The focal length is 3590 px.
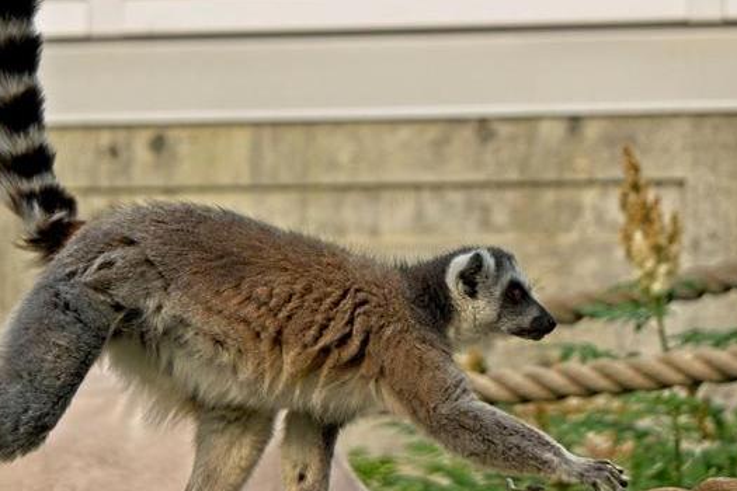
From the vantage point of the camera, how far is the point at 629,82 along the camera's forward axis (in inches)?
590

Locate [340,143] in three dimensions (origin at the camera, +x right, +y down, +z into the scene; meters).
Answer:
(-0.12, -0.43, 15.15)

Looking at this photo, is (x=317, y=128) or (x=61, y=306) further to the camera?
(x=317, y=128)

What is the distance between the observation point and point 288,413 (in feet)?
27.2

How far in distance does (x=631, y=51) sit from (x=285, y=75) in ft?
4.84

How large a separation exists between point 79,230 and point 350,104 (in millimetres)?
7299

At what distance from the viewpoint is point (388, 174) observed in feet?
49.6

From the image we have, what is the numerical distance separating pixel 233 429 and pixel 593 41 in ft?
23.2

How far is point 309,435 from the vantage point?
821 centimetres

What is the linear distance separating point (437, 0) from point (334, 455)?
6.91 meters

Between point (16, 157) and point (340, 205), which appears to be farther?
point (340, 205)

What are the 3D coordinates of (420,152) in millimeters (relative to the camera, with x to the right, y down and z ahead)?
(218, -393, 15112)

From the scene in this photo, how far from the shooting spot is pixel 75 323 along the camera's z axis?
743 cm

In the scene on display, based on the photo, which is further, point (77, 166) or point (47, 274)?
point (77, 166)

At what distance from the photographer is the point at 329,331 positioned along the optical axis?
7.96 m

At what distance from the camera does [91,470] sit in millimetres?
10236

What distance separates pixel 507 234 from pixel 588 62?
0.80m

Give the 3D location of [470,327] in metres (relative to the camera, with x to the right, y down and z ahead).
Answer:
(0.25, 0.20, 8.60)

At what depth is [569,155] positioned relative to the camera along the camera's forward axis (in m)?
14.9

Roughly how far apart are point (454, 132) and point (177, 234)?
7215 mm

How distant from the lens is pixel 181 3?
1572cm
